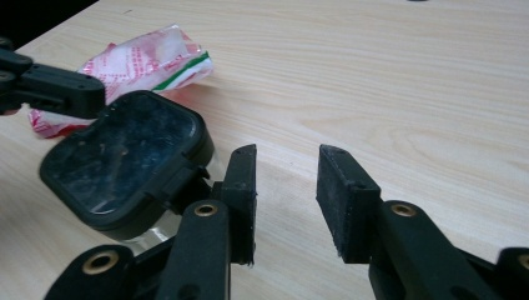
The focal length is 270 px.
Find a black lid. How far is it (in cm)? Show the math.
Pixel: (125, 163)
Edge pixels: (73, 211), (191, 111)
Apparent size = sqrt((191 - 73)^2 + (211 - 111)^2) = 155 px
Real size: about 7.4 cm
Distance = focal length * real size / apparent size = 270 * 7.4 / 155 = 12.9 cm
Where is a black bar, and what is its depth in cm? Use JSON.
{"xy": [50, 88], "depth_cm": 15.4}
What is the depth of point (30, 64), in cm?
16.1
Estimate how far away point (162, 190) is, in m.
0.122
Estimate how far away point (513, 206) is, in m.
0.176
